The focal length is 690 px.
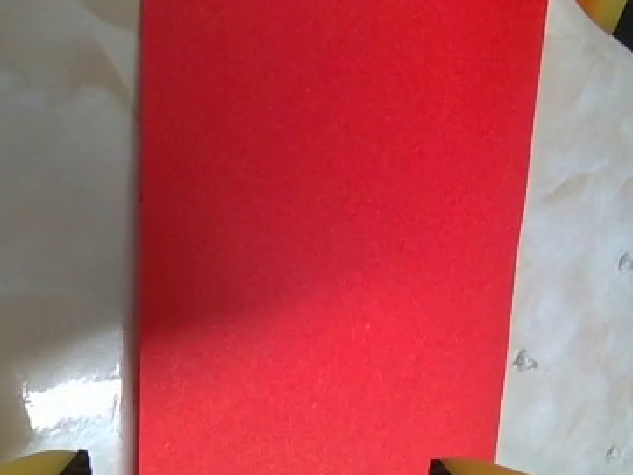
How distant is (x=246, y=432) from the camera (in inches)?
4.98

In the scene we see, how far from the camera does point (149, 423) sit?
0.366 feet

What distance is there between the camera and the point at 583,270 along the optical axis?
199 mm

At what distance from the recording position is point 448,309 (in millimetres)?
160

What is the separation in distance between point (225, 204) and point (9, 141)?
0.119 feet

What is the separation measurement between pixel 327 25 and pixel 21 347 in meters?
0.07

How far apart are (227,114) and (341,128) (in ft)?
0.08

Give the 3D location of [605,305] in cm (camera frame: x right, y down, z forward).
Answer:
(8.6, 2.0, 21.3)

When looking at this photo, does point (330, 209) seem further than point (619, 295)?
No

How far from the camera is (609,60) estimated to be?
0.596 ft

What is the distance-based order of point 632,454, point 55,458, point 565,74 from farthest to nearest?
point 632,454 > point 565,74 > point 55,458

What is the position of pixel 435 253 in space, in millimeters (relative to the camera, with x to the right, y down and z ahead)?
(25, 3, 152)

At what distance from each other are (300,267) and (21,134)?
5.6cm

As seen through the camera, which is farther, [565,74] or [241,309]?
[565,74]

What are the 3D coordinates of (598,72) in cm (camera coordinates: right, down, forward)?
(7.1, -4.2, 18.0)

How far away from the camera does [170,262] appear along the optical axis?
0.11 metres

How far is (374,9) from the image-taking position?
12.4cm

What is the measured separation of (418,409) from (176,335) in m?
0.07

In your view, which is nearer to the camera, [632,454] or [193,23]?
[193,23]

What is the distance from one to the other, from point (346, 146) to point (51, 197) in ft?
0.18

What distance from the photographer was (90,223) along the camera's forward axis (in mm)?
97

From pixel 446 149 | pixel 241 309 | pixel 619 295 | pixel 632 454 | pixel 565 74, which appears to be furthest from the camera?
pixel 632 454

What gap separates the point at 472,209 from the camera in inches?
6.19
